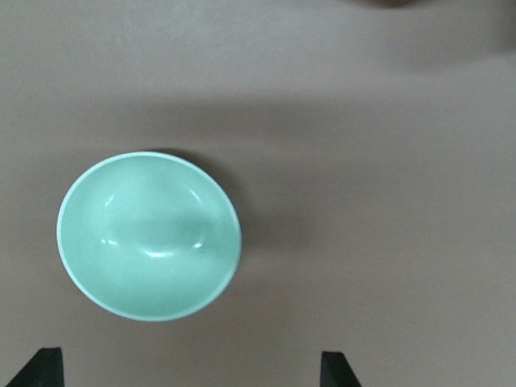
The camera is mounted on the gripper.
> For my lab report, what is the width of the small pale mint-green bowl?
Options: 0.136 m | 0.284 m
0.136 m
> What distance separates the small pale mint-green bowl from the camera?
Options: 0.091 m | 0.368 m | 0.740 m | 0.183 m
0.368 m
